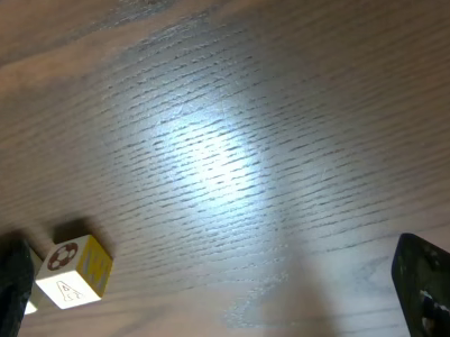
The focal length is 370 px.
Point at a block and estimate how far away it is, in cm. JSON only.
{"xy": [72, 276], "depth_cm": 21.4}
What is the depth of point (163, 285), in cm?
25.9
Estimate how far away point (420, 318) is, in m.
0.084
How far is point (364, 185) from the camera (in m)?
0.207
